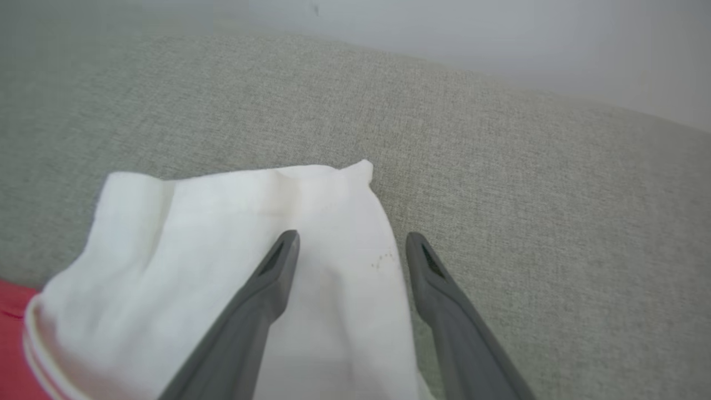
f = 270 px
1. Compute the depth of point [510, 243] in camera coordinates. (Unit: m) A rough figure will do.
roughly 0.15 metres
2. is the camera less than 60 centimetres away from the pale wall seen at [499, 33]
yes
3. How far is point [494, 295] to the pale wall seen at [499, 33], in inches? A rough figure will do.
roughly 12 inches
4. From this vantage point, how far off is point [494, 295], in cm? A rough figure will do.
roughly 14 centimetres
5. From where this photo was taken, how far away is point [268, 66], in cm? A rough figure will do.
roughly 19 centimetres
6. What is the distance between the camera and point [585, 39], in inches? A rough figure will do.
roughly 11 inches
